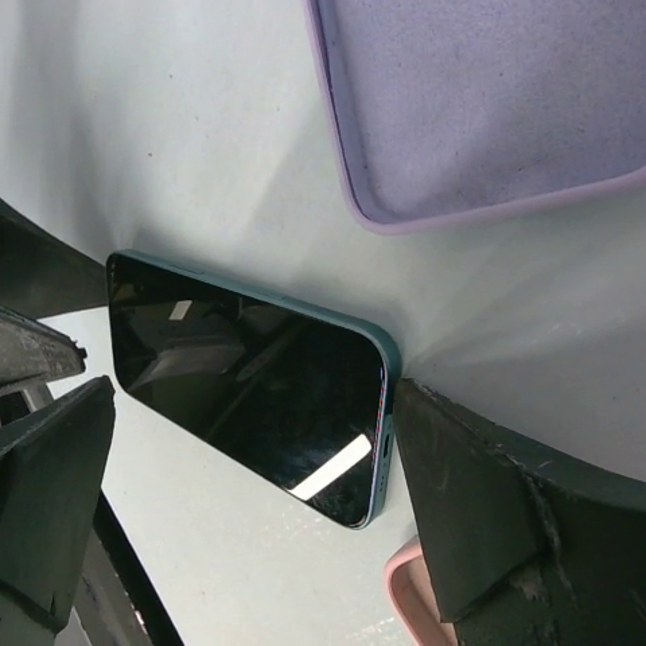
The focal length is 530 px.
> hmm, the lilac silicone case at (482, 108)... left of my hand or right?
Right.
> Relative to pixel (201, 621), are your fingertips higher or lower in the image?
Higher.
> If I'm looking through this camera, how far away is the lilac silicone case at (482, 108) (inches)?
Approx. 4.7 inches.
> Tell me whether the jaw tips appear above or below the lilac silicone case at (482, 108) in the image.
Below.
